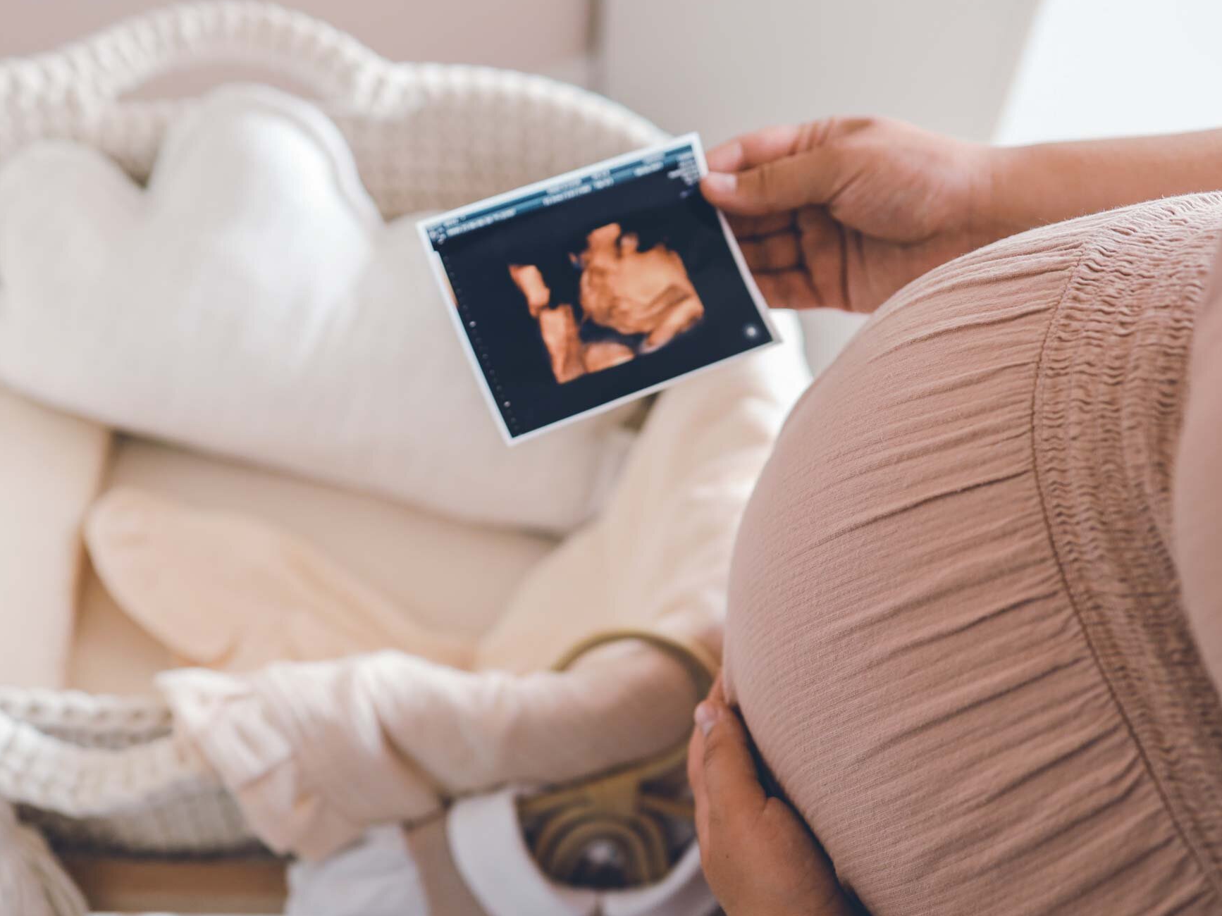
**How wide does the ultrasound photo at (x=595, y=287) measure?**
roughly 4.7 inches

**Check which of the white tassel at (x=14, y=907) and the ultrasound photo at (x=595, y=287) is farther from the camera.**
the white tassel

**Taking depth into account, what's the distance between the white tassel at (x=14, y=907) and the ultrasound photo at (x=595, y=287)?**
roughly 16.1 inches

